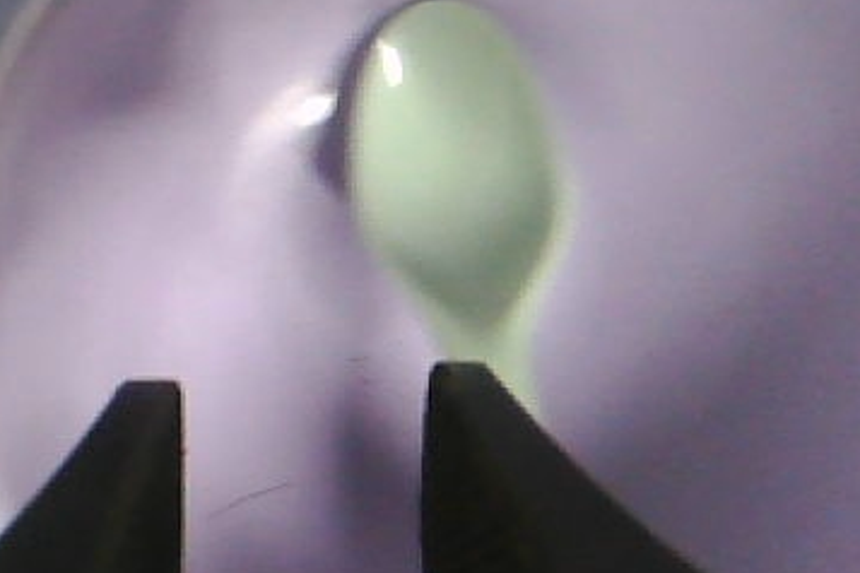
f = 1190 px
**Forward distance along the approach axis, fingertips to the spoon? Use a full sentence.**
For the fingertips to be even with the spoon, the arm must advance 0.074 m.

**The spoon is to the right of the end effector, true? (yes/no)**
yes

